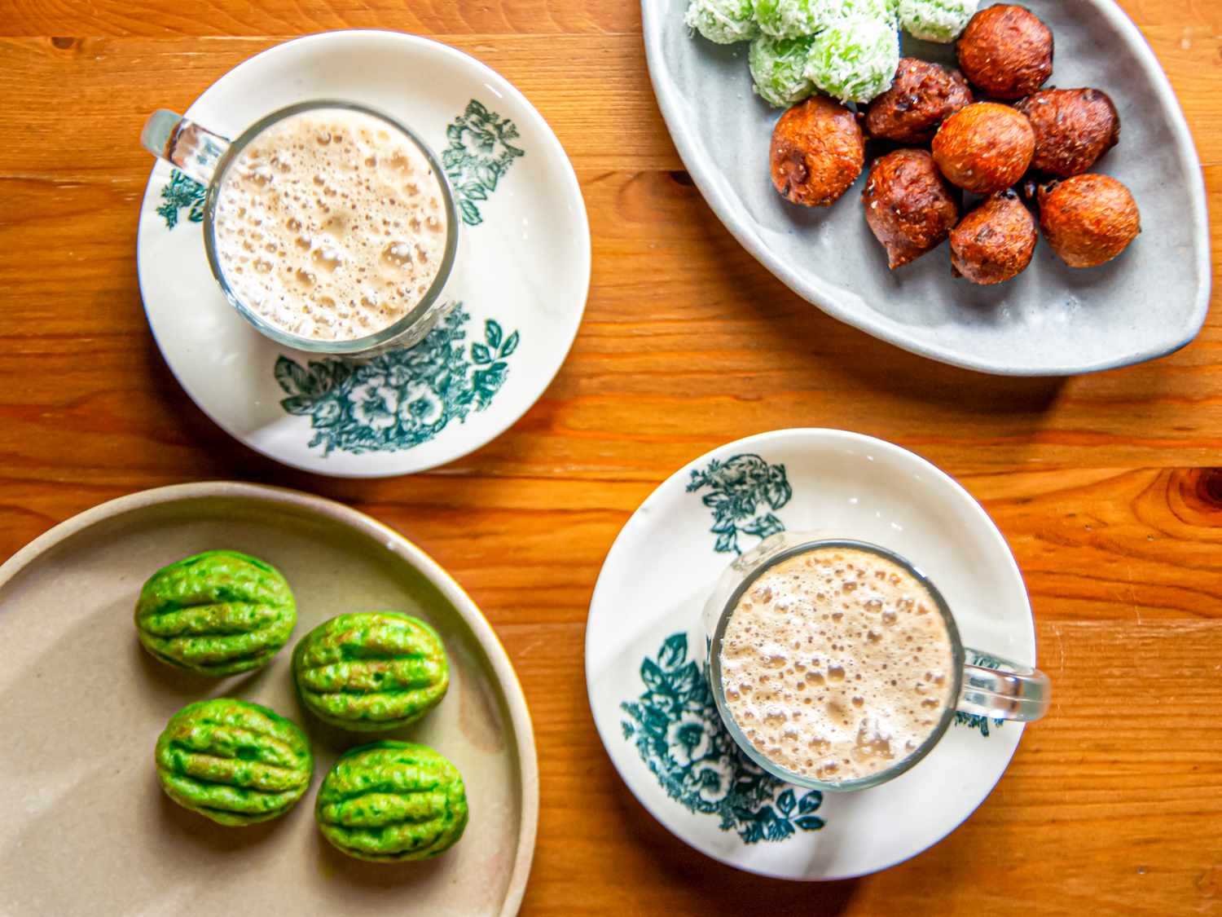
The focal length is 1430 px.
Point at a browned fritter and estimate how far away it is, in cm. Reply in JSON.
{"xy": [908, 205], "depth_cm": 46.3}
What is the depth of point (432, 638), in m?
0.464
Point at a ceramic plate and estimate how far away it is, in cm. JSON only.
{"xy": [674, 650], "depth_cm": 46.6}
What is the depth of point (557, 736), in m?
0.484
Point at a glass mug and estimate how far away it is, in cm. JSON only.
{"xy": [965, 686], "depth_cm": 43.6}
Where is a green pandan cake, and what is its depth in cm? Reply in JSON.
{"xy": [215, 613], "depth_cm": 45.4}
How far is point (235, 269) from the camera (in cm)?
44.5
